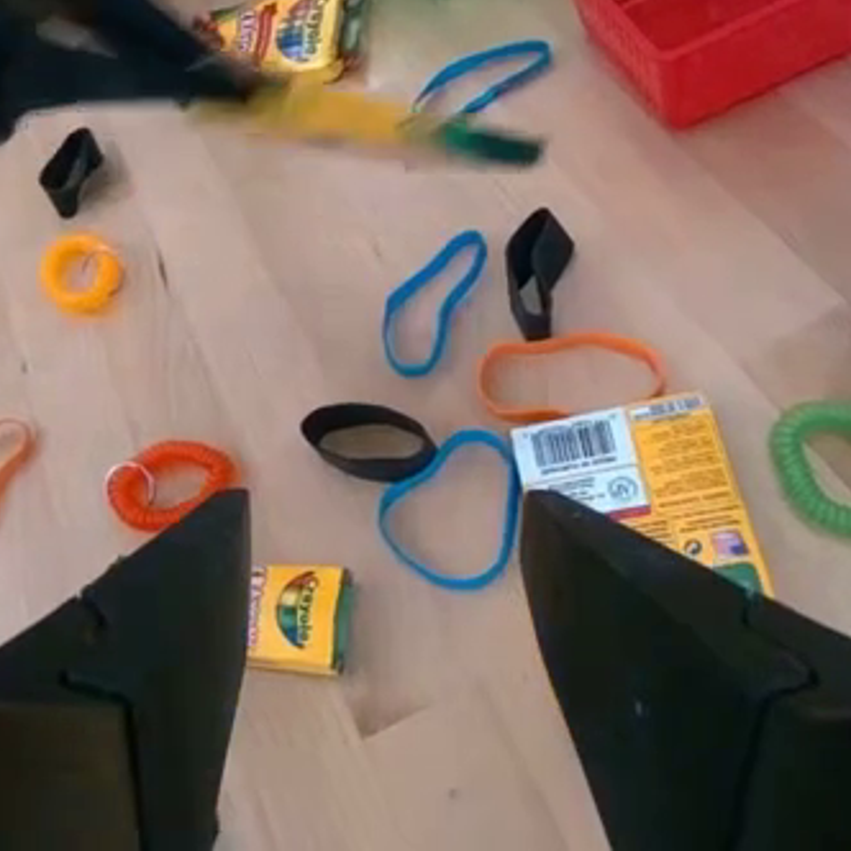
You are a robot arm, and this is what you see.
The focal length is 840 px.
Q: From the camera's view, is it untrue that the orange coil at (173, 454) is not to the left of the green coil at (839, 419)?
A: Yes
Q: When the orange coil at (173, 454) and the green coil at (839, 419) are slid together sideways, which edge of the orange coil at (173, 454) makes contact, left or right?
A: Right
